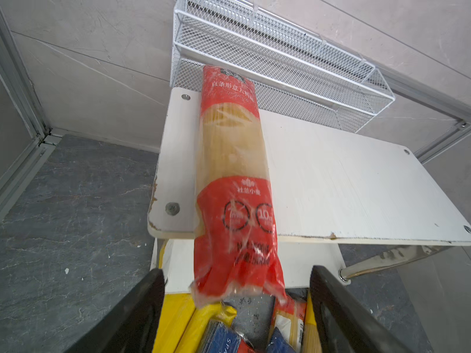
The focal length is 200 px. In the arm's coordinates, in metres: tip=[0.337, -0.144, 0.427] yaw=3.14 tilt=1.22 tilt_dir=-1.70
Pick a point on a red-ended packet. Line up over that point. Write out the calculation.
Red-ended packet: at (237, 266)
Spot straight below the gripper: (215, 299)
Error right in the picture ≈ 0.010 m
Error up in the picture ≈ 0.016 m
Picture right, in the arm's axes = (cos(yaw), sin(yaw)) = (cos(3.14), sin(3.14)) = (-1.000, 0.002)
Picture up, in the arm's axes = (-sin(yaw), cos(yaw)) = (-0.002, -1.000)
Move = error right × picture right + error up × picture up = 0.010 × (-1.000, 0.002) + 0.016 × (-0.002, -1.000) = (-0.010, -0.016) m
Goal = tip + move = (0.337, -0.144) + (-0.010, -0.016) = (0.327, -0.160) m
Distance to move = √((-0.010)² + (-0.016)²) = 0.019 m
Lined up before the move (within 0.02 m)? 0.019 < 0.02, so yes
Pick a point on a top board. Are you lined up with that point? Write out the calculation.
Top board: at (355, 191)
Spot straight below the gripper: (215, 299)
Error right in the picture ≈ 0.201 m
Error up in the picture ≈ 0.137 m
Picture right, in the arm's axes = (cos(yaw), sin(yaw)) = (cos(3.14), sin(3.14)) = (-1.000, 0.002)
Picture up, in the arm's axes = (-sin(yaw), cos(yaw)) = (-0.002, -1.000)
Move = error right × picture right + error up × picture up = 0.201 × (-1.000, 0.002) + 0.137 × (-0.002, -1.000) = (-0.201, -0.137) m
Goal = tip + move = (0.337, -0.144) + (-0.201, -0.137) = (0.136, -0.281) m
Distance to move = √((-0.201)² + (-0.137)²) = 0.243 m
Lined up (within 0.02 m)? 0.243 ≥ 0.02, so no
